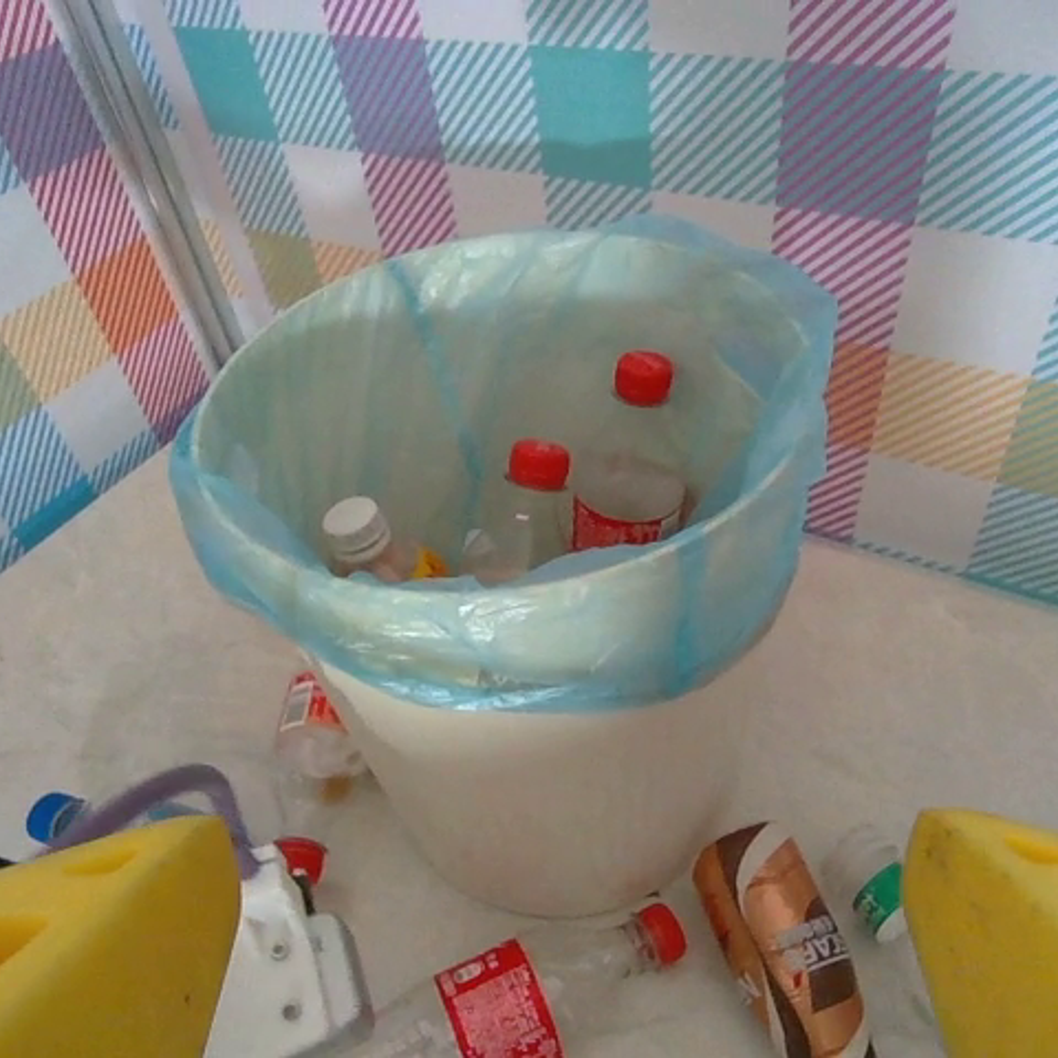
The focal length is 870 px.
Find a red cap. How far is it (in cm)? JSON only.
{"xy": [644, 373], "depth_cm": 44.9}
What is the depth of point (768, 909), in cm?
43.1
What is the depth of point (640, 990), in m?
0.462
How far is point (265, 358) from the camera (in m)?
0.412
